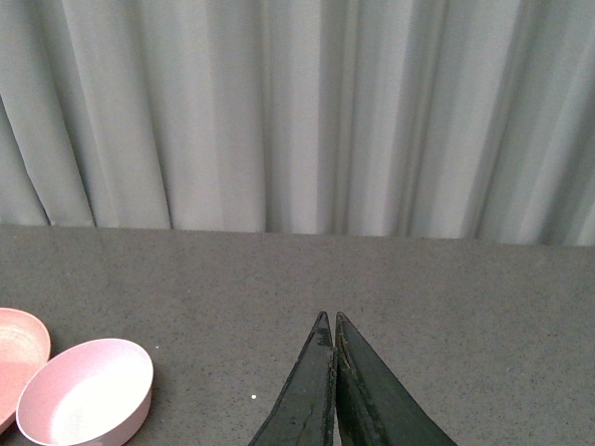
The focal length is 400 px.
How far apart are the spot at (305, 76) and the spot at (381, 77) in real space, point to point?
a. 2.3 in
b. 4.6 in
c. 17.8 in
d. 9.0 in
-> b
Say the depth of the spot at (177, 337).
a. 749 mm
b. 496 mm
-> b
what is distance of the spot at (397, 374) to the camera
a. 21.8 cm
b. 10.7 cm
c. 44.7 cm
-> c
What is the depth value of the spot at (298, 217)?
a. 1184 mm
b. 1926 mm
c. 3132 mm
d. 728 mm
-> d
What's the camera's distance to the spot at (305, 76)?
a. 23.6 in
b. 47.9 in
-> a
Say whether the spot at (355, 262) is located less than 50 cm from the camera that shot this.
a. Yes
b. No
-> b
